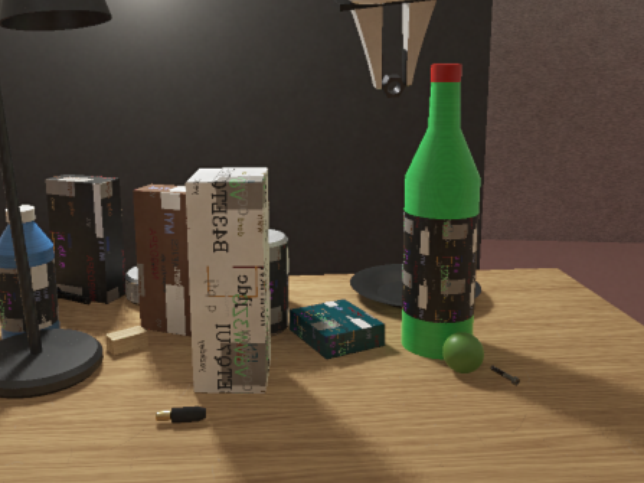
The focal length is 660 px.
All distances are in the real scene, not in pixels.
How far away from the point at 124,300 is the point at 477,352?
454 mm

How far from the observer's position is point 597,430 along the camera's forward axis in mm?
585

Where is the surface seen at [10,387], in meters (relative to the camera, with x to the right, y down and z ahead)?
(-0.289, 0.135, 0.605)

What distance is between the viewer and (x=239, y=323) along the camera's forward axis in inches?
24.05

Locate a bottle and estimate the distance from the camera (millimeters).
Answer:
[39,274], 713 millimeters

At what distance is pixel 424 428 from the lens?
0.580m

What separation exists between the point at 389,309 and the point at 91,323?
365 mm

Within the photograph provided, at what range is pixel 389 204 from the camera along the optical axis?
1.298m

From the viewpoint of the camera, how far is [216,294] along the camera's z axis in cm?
60.3

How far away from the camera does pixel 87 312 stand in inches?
32.15

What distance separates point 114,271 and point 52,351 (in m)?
0.192

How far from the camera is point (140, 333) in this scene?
28.20 inches

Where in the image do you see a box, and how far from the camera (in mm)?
[87,235], 826 mm

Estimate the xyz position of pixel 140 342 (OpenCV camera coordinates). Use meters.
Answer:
(-0.199, 0.110, 0.719)

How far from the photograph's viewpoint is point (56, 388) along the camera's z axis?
619 mm
